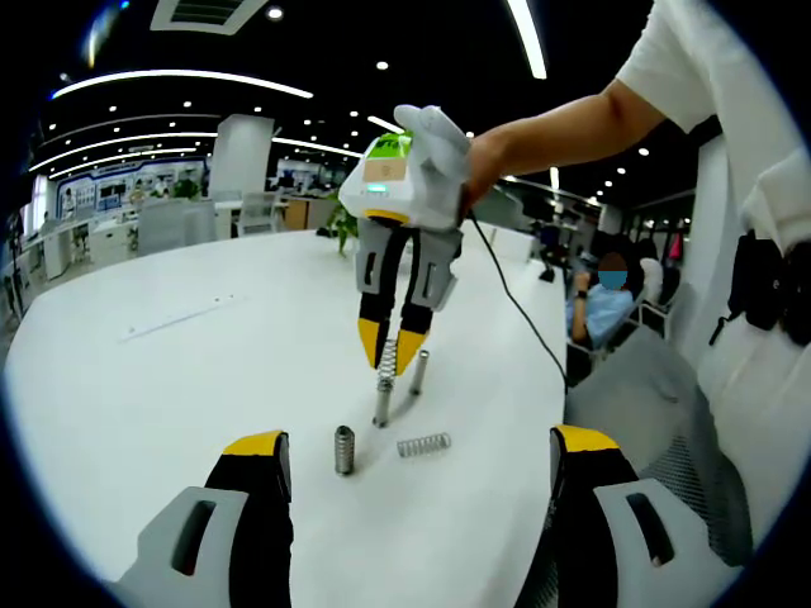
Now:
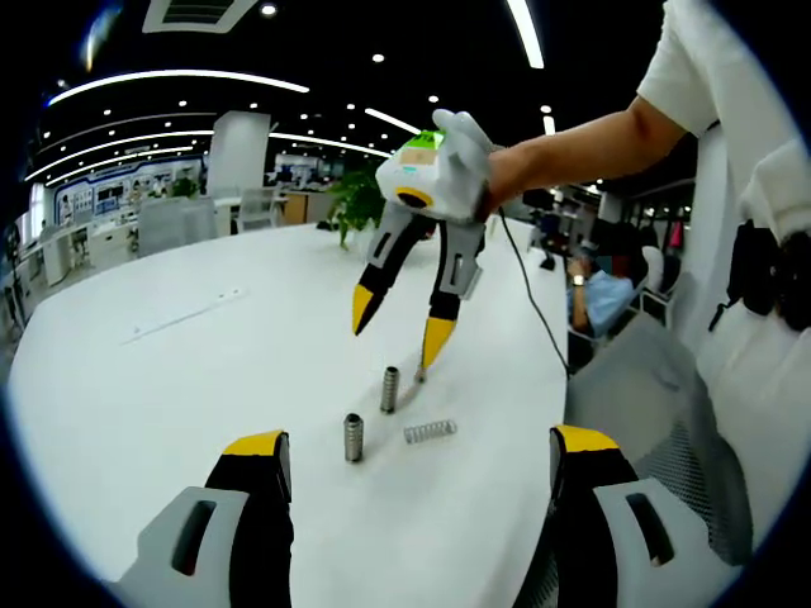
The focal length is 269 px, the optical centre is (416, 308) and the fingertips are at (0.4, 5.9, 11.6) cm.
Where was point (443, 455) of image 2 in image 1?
[438, 467]
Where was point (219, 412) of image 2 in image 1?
[213, 416]
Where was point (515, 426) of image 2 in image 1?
[510, 439]
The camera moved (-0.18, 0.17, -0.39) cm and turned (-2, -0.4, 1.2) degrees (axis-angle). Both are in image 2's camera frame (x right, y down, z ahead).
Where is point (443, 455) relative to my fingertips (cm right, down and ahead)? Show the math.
In image 1: (438, 467)
Lens distortion: too large to triangulate
Depth by eye ≈ 23.6 cm
Right of the camera ≈ 2.7 cm
Down from the camera ≈ 14.4 cm
From the fingertips = (right, down, depth) - fingertips = (2.7, 14.4, 23.6) - (0.4, 5.9, 11.6) = (2.3, 8.5, 12.0) cm
Between the fingers? no
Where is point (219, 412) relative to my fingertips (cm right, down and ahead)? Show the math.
In image 1: (213, 416)
Lens distortion: too large to triangulate
Depth by eye ≈ 21.8 cm
Right of the camera ≈ -21.3 cm
Down from the camera ≈ 11.3 cm
From the fingertips = (right, down, depth) - fingertips = (-21.3, 11.3, 21.8) - (0.4, 5.9, 11.6) = (-21.7, 5.4, 10.2) cm
Between the fingers? no
